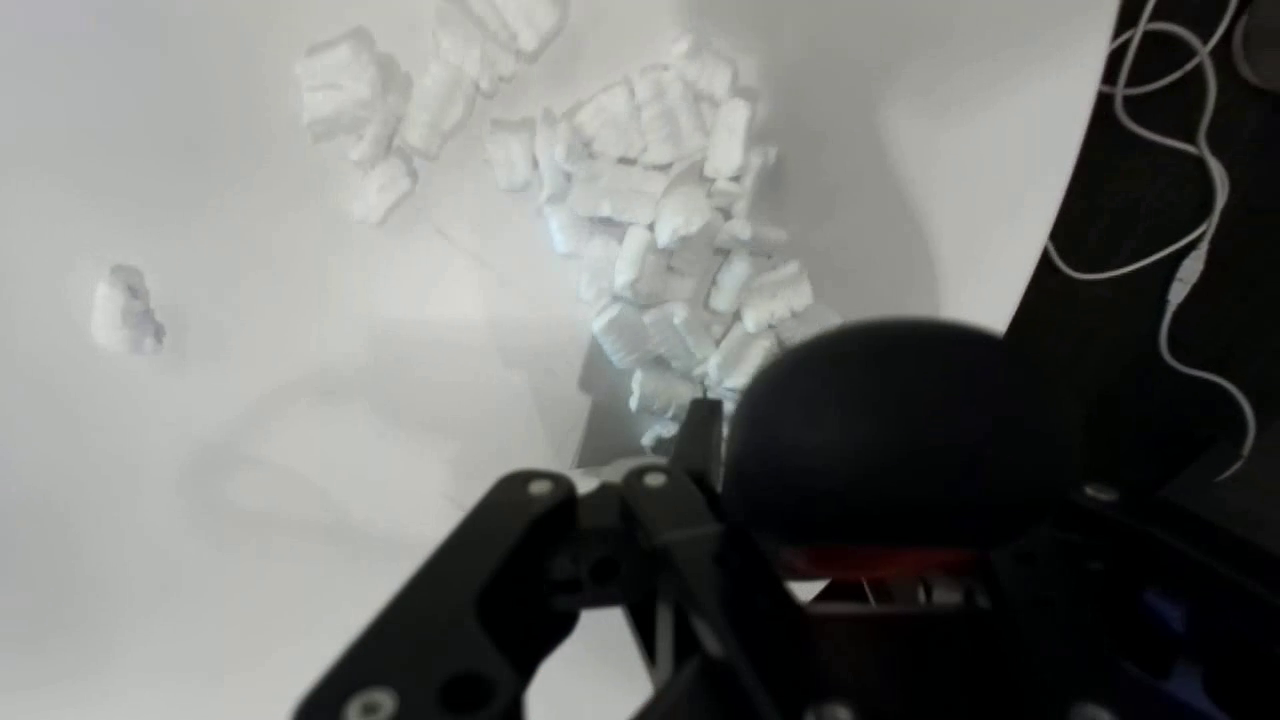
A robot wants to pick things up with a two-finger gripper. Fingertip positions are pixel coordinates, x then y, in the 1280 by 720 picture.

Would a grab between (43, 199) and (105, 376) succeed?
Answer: No

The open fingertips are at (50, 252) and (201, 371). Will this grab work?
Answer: No

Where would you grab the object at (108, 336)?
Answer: [[78, 315], [174, 314]]

